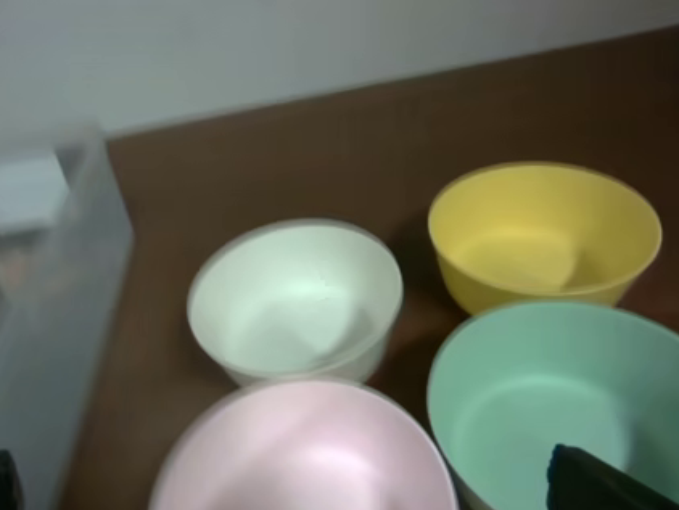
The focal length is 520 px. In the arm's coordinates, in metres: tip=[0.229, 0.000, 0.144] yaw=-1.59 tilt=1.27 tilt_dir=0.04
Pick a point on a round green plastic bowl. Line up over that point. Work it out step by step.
Round green plastic bowl: pixel (563, 372)
Spot straight below the gripper: below the image
Gap right in the image ≈ 0.123 m
Gap up in the image ≈ 0.120 m
Image right, in the arm's axes = (cos(yaw), sin(yaw)) = (cos(-1.59), sin(-1.59)) = (-0.019, -1.000)
Image up, in the arm's axes = (-sin(yaw), cos(yaw)) = (1.000, -0.019)
Move = gap right × image right + gap up × image up = 0.123 × (-0.019, -1.000) + 0.120 × (1.000, -0.019) = (0.118, -0.125) m
Goal = tip + move = (0.229, 0.000) + (0.118, -0.125) = (0.347, -0.125) m
Length of the move = √(0.118² + (-0.125)²) = 0.172 m
Lined up to begin with (within 0.02 m)? 0.172 ≥ 0.02, so no
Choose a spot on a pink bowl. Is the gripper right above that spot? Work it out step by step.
Pink bowl: pixel (303, 493)
Spot straight below the gripper: below the image
Gap right in the image ≈ -0.013 m
Gap up in the image ≈ 0.072 m
Image right, in the arm's axes = (cos(yaw), sin(yaw)) = (cos(-1.59), sin(-1.59)) = (-0.019, -1.000)
Image up, in the arm's axes = (-sin(yaw), cos(yaw)) = (1.000, -0.019)
Move = gap right × image right + gap up × image up = -0.013 × (-0.019, -1.000) + 0.072 × (1.000, -0.019) = (0.072, 0.012) m
Goal = tip + move = (0.229, 0.000) + (0.072, 0.012) = (0.301, 0.012) m
Length of the move = √(0.072² + 0.012²) = 0.073 m
Lined up (within 0.02 m)? 0.073 ≥ 0.02, so no
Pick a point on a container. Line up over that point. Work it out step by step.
Container: pixel (546, 234)
Spot straight below the gripper: below the image
Gap right in the image ≈ 0.157 m
Gap up in the image ≈ 0.234 m
Image right, in the arm's axes = (cos(yaw), sin(yaw)) = (cos(-1.59), sin(-1.59)) = (-0.019, -1.000)
Image up, in the arm's axes = (-sin(yaw), cos(yaw)) = (1.000, -0.019)
Move = gap right × image right + gap up × image up = 0.157 × (-0.019, -1.000) + 0.234 × (1.000, -0.019) = (0.231, -0.161) m
Goal = tip + move = (0.229, 0.000) + (0.231, -0.161) = (0.460, -0.161) m
Length of the move = √(0.231² + (-0.161)²) = 0.282 m
Lined up to begin with (within 0.02 m)? 0.282 ≥ 0.02, so no
